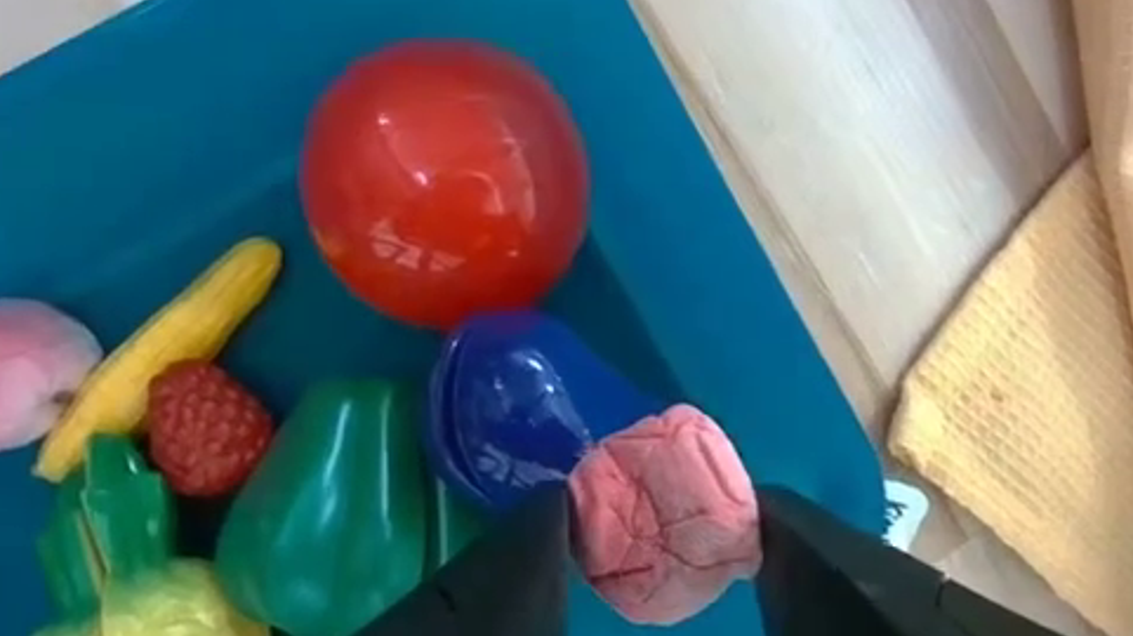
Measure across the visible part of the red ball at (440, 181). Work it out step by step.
True size ≈ 5.0 cm
Edge pixels: (310, 218), (580, 143)
Size in pixels = √((580 - 310)² + (218 - 143)²) = 280 px
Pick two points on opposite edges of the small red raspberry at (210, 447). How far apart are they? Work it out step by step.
True size ≈ 2.7 cm
Edge pixels: (210, 363), (210, 495)
Size in pixels = 495 - 363 = 132 px
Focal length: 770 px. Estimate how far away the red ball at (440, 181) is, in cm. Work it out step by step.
Distance from the camera = focal length · true size / size in pixels = 770 · 5.0 / 280 = 13.8 cm
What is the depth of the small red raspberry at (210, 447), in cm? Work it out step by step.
Distance from the camera = focal length · true size / size in pixels = 770 · 2.7 / 132 = 15.8 cm
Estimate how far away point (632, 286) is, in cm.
18.0
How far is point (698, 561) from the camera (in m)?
0.096
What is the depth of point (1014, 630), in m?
0.067
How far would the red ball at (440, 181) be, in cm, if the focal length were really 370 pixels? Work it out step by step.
Distance from the camera = focal length · true size / size in pixels = 370 · 5.0 / 280 = 6.6 cm
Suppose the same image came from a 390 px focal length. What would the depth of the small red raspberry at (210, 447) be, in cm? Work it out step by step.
Distance from the camera = focal length · true size / size in pixels = 390 · 2.7 / 132 = 8.0 cm
